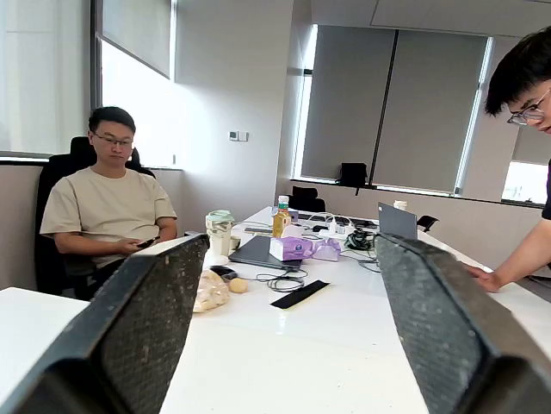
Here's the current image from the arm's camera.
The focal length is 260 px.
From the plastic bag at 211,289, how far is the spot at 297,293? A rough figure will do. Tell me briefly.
Somewhere around 21 centimeters.
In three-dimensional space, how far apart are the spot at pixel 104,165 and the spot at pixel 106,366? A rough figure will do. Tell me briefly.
Looks like 129 centimeters.
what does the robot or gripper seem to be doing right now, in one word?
reaching
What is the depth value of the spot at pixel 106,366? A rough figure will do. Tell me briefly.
Looks like 5 centimeters.
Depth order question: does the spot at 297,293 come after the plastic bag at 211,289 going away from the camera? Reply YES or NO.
YES.
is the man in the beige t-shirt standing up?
no, he's sitting in a chair.
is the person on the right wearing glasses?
yes, they have glasses on.
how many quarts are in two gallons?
eight quarts
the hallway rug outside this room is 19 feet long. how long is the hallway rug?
the hallway rug is 19 feet long.
